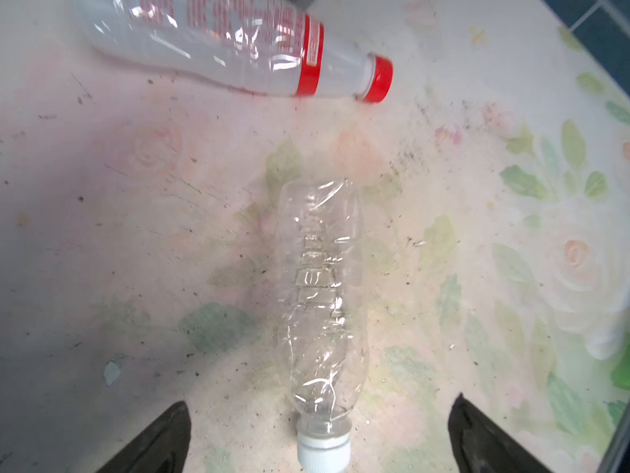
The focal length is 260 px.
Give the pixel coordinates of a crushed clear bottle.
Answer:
(321,286)

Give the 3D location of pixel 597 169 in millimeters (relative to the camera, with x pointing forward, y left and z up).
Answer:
(277, -293, 64)

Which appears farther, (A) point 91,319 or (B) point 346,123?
(B) point 346,123

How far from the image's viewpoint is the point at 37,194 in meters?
0.176

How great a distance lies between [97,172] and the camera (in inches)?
7.32

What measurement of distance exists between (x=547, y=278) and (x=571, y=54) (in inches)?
10.05

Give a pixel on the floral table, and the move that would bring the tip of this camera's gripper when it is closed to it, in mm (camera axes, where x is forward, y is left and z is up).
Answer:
(73, 245), offset (82, 155, 53)

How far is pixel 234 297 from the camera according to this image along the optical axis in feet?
0.592

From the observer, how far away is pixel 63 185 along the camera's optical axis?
180 mm

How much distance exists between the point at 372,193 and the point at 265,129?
3.88 inches

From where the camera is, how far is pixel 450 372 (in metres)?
0.194

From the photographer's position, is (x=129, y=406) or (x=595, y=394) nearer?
(x=129, y=406)

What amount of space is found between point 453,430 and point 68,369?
20.5 centimetres

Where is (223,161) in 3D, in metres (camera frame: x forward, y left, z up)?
(0.204, 0.069, 0.052)

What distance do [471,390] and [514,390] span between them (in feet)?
0.129

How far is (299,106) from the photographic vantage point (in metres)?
0.228

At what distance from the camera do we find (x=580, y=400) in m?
0.208

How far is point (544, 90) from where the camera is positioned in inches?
11.45

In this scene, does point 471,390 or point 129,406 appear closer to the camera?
point 129,406
